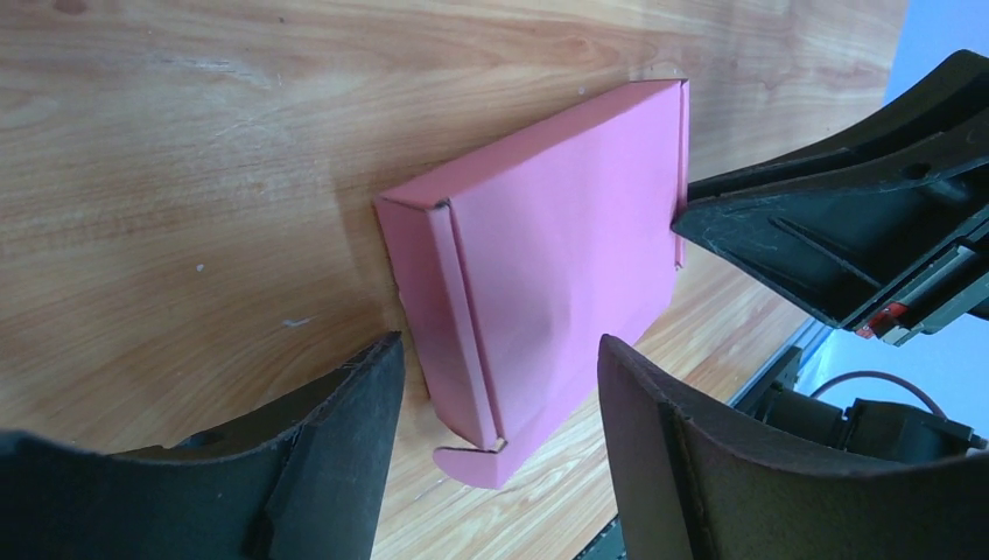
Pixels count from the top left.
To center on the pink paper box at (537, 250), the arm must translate right.
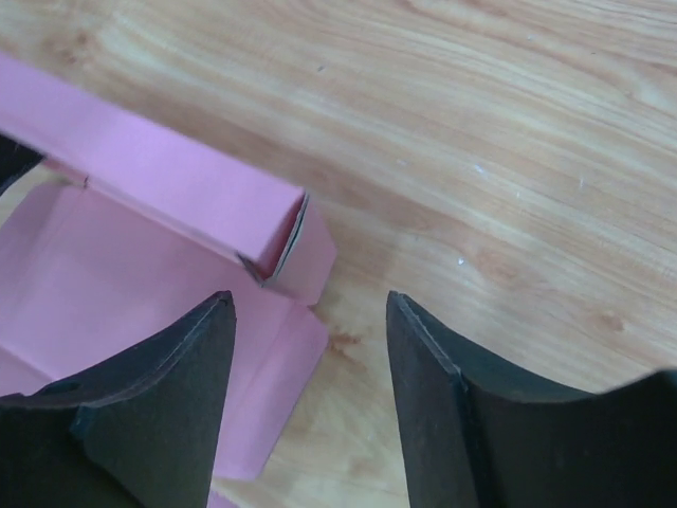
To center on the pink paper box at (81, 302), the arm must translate left.
